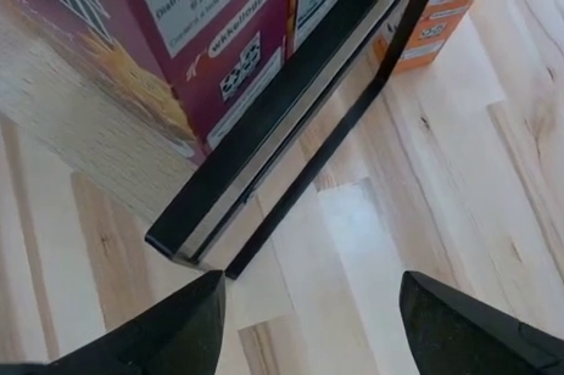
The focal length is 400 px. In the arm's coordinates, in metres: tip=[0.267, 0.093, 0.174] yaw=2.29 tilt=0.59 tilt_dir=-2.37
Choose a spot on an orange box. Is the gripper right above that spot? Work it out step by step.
Orange box: pixel (435, 37)
Going straight down, the gripper lands at: (302, 304)
Gap right in the image ≈ 0.099 m
Gap up in the image ≈ 0.190 m
Image right, in the arm's axes = (cos(yaw), sin(yaw)) = (cos(2.29), sin(2.29)) = (-0.659, 0.752)
Image up, in the arm's axes = (-sin(yaw), cos(yaw)) = (-0.752, -0.659)
Move = gap right × image right + gap up × image up = 0.099 × (-0.659, 0.752) + 0.190 × (-0.752, -0.659) = (-0.208, -0.051) m
New position = tip + move = (0.267, 0.093) + (-0.208, -0.051) = (0.059, 0.042) m
Length of the move = √((-0.208)² + (-0.051)²) = 0.214 m
Lined up (within 0.02 m)? 0.214 ≥ 0.02, so no
